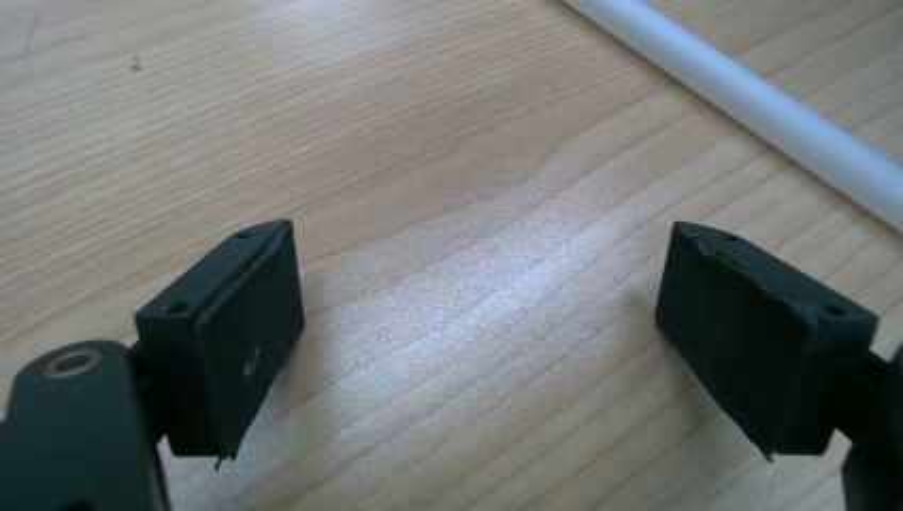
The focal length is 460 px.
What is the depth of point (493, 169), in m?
0.12
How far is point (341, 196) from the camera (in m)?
0.12
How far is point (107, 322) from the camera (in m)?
0.10
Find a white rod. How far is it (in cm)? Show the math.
Location: (861, 173)
Opposite edges: (734, 115), (759, 78)
Size in pixels = √((759 − 734)² + (115 − 78)²) = 45 px
Real size ≈ 1.2 cm
Depth = focal length × real size ÷ size in pixels = 460 × 1.2 ÷ 45 = 12.3 cm
